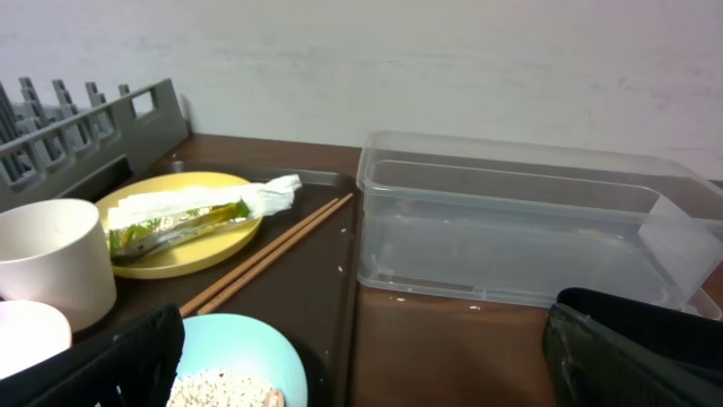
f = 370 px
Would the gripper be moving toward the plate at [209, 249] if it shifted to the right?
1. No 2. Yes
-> 1.
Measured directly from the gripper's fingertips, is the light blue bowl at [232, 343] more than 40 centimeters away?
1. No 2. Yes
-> 1.
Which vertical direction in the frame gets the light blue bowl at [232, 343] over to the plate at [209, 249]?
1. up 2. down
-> 1.
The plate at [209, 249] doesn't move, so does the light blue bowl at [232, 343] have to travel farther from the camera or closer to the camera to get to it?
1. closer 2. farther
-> 2.
